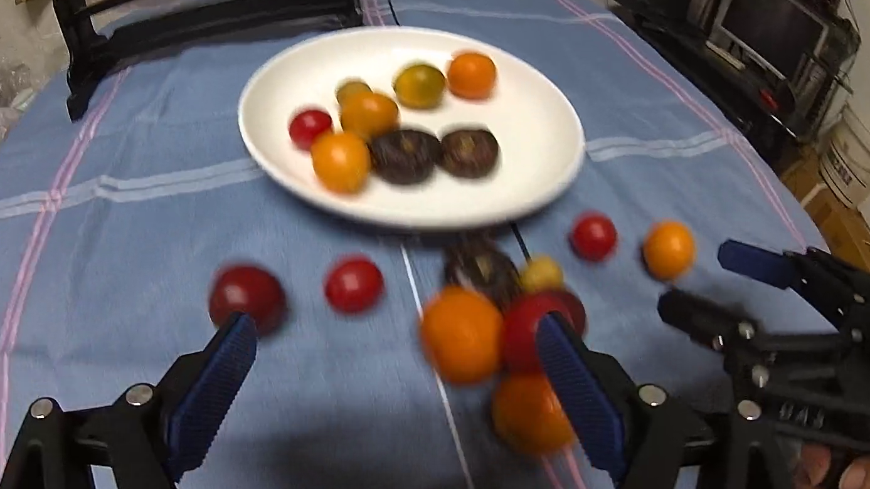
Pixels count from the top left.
(1) Straight-line distance, the dark wrinkled fruit at pixel 406,155 to the glossy red tomato at pixel 354,286, in cm?
Solution: 9.1
(2) Teleop here, how wide is the glossy red tomato at pixel 354,286 so I can set the jaws, in cm?
Solution: 2.9
(3) Of the white oval plate and the glossy red tomato at pixel 354,286, which has the smaller depth?
Solution: glossy red tomato
(4) What is the depth value of the dark wrinkled fruit at pixel 406,155, in cm?
Solution: 23.5
